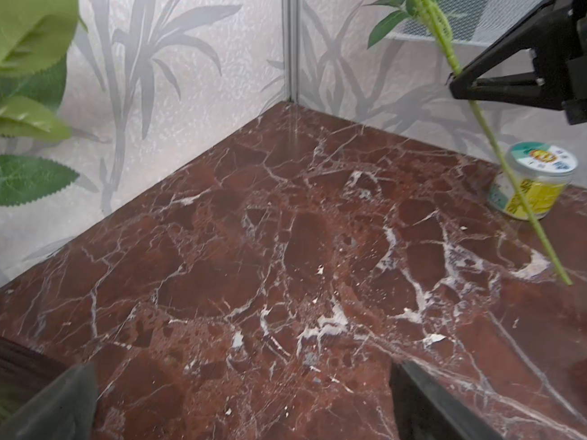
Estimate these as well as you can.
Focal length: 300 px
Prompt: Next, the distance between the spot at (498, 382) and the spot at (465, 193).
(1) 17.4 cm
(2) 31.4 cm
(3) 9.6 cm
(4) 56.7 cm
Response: 2

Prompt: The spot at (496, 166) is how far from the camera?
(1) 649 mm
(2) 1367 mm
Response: 1

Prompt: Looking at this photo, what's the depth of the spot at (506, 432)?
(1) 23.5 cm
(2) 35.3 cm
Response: 2

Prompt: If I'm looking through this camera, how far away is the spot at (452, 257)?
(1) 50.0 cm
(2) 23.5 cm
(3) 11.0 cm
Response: 1

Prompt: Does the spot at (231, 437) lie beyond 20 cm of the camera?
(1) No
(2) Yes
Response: 2

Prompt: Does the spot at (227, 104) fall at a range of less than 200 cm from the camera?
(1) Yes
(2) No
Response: 1

